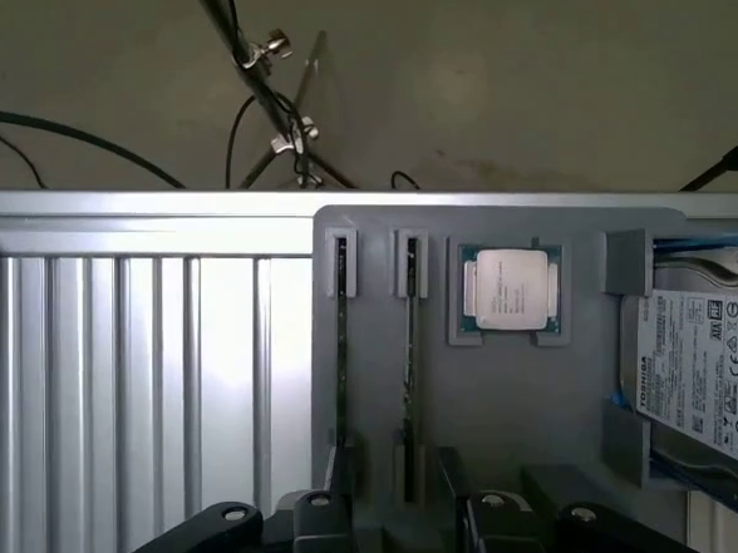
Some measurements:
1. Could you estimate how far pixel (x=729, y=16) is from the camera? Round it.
118 cm
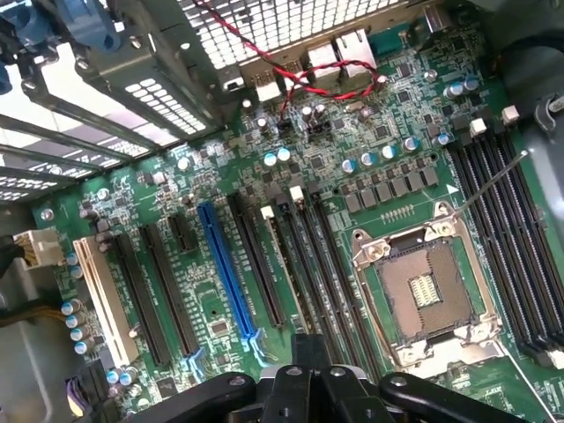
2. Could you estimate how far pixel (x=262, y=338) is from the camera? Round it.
23 cm
